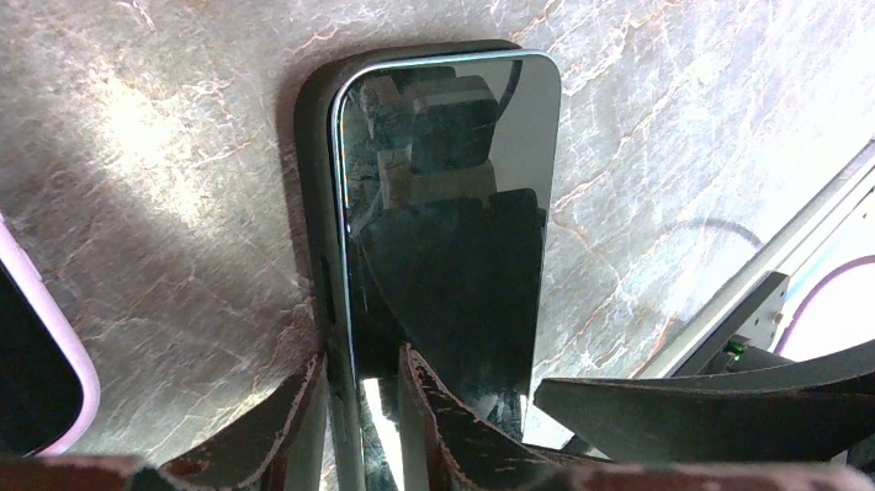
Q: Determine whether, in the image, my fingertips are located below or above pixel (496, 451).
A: Above.
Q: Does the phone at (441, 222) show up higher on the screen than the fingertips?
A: Yes.
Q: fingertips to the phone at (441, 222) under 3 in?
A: Yes.
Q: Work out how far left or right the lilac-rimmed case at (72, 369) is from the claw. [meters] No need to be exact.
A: Left by 0.05 m.
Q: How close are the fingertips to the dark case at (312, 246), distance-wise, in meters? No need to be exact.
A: About 0.04 m.
